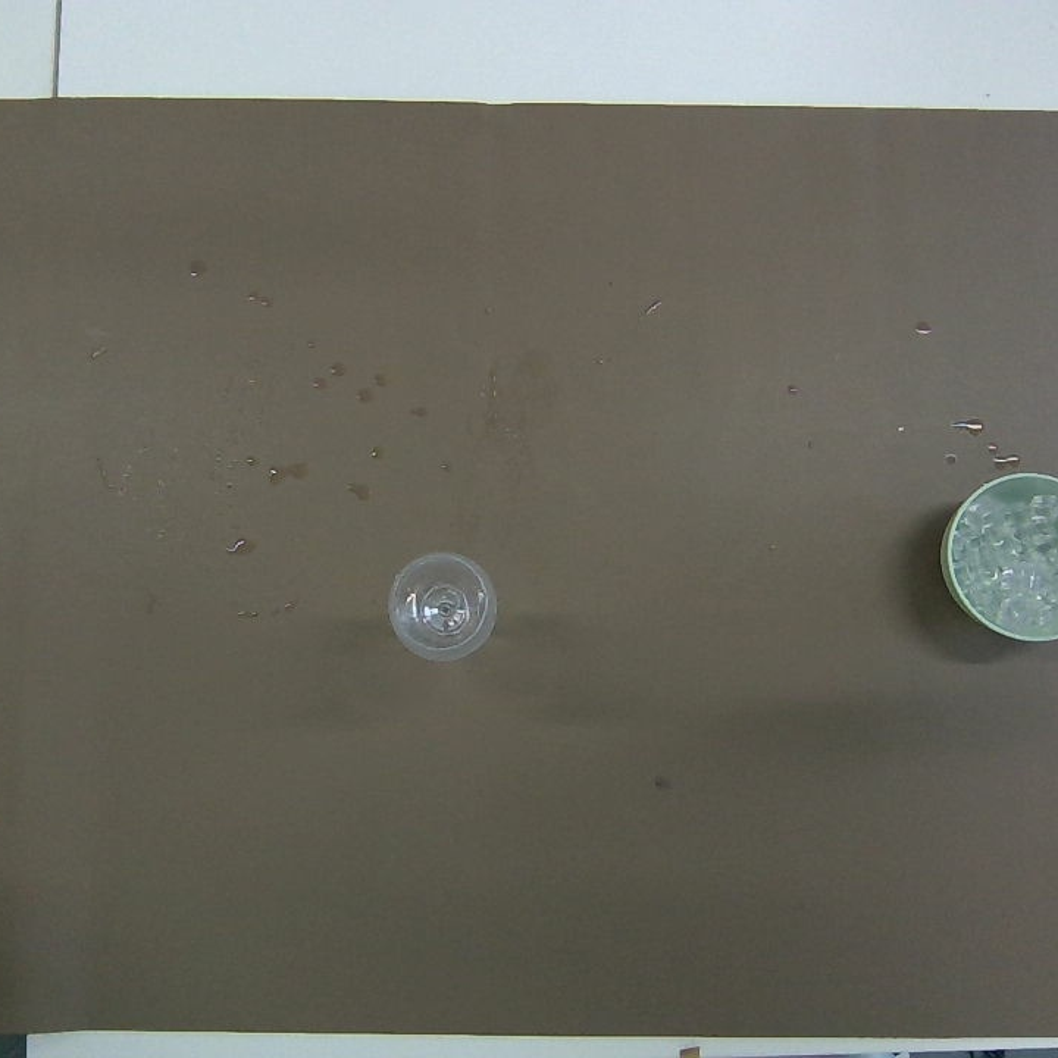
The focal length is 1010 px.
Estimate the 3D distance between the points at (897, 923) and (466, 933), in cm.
35.0
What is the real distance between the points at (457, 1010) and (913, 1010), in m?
0.37
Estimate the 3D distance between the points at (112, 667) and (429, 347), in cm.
38.3
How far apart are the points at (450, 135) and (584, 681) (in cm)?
49.2
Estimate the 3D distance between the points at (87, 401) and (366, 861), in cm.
45.9
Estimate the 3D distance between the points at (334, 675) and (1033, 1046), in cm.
64.0
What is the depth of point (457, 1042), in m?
0.81
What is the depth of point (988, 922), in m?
0.82
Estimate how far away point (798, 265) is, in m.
0.88
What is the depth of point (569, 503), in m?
0.86
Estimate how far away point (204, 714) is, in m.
0.84
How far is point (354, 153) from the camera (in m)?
0.89
